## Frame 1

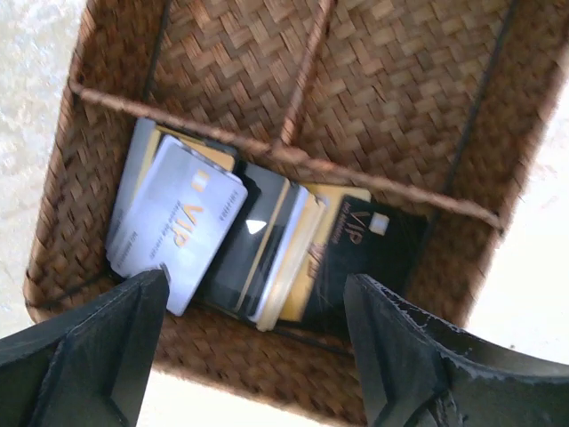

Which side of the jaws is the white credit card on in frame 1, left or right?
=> left
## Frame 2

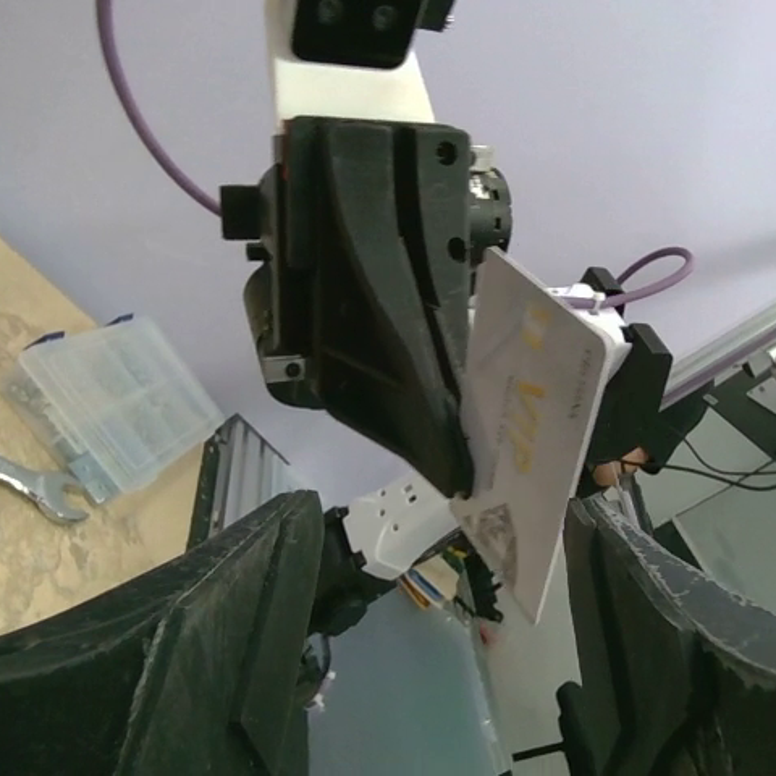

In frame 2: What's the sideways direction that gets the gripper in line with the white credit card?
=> right
